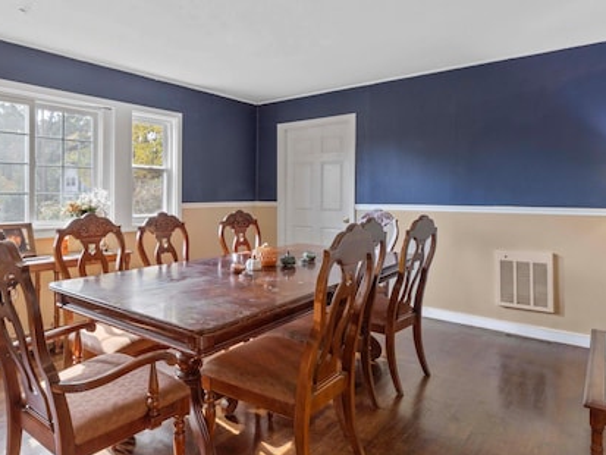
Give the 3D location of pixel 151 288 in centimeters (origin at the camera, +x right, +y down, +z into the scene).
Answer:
(-73, 29, 199)

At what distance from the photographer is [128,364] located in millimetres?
1354

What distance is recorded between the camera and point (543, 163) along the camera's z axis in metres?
3.98

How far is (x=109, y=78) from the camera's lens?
3738 mm

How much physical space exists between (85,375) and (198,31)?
2.47m

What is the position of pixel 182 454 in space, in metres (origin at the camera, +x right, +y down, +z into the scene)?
(-0.50, 0.91, 1.74)

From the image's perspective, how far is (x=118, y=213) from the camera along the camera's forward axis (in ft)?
12.8

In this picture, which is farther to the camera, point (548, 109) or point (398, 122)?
point (398, 122)

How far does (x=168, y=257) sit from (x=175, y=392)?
1946 mm

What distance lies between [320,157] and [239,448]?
369cm

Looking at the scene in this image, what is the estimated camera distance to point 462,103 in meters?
4.29

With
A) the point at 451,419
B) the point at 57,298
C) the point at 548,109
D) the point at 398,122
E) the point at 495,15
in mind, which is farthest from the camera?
the point at 398,122

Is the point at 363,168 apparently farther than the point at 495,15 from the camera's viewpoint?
Yes

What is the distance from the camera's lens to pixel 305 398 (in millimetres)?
1663

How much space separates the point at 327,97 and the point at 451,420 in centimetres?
366

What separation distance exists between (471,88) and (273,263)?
2.84 m

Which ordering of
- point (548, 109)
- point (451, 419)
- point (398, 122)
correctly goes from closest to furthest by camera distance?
point (451, 419)
point (548, 109)
point (398, 122)

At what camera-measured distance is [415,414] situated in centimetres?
257

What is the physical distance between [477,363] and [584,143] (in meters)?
1.99

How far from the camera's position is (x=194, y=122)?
471cm

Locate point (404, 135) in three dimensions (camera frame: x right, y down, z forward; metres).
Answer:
(1.02, -0.97, 4.62)

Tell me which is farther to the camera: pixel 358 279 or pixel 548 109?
pixel 548 109

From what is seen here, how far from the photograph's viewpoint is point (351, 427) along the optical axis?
201 cm
